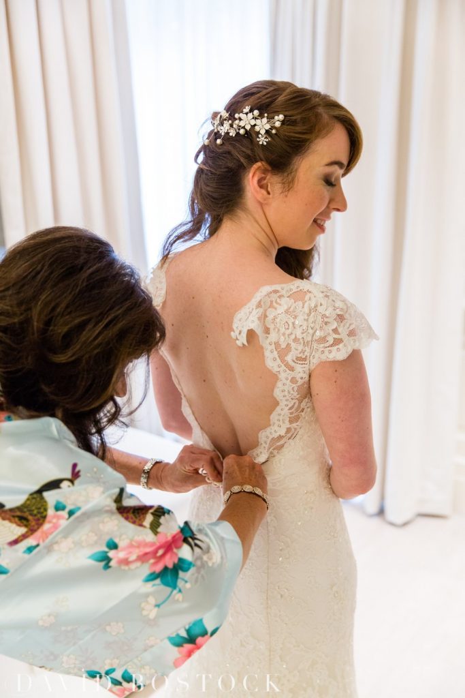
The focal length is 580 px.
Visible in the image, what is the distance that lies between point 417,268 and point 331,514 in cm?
165

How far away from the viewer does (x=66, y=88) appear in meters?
2.82

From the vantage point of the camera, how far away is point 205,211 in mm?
1227

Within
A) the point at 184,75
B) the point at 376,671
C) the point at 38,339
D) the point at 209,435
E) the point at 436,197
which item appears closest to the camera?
the point at 38,339

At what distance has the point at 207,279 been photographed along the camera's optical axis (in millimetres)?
1119

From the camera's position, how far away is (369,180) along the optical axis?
2.66 metres

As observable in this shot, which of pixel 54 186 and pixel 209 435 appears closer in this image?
pixel 209 435

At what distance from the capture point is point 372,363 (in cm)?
281

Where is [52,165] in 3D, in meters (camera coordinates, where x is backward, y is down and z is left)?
(-2.92, -0.91, 0.90)

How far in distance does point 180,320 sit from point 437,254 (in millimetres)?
1780

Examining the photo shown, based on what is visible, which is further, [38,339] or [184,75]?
[184,75]

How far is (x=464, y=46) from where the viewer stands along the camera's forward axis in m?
2.37

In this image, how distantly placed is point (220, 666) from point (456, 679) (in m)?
1.16

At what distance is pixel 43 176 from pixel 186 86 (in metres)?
0.94

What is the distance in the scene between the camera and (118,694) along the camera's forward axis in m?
1.12

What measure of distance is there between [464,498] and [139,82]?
2803 millimetres

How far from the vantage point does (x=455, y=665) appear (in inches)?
81.0

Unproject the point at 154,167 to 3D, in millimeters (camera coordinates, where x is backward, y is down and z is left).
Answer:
(-3332, -1036, 443)

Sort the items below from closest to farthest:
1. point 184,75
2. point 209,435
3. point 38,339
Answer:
point 38,339 < point 209,435 < point 184,75

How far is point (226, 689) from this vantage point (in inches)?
49.5

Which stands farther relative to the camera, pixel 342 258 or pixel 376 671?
pixel 342 258

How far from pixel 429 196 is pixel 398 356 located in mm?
716

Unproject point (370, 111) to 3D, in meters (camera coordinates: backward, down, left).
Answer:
(-2.60, -1.06, -0.61)
